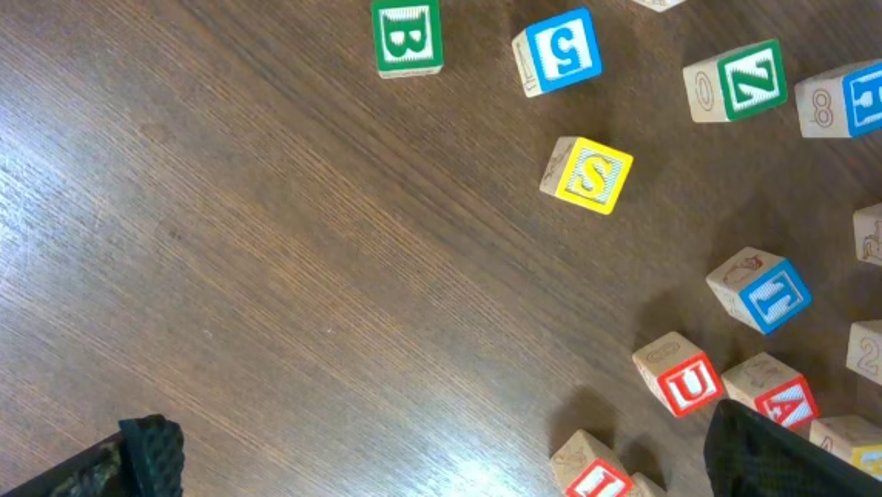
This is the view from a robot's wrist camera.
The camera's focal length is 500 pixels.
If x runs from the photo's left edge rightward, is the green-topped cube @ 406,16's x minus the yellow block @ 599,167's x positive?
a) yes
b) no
b) no
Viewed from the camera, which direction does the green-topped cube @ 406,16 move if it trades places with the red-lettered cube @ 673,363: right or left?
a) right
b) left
a) right
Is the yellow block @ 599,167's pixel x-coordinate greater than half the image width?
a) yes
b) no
a) yes
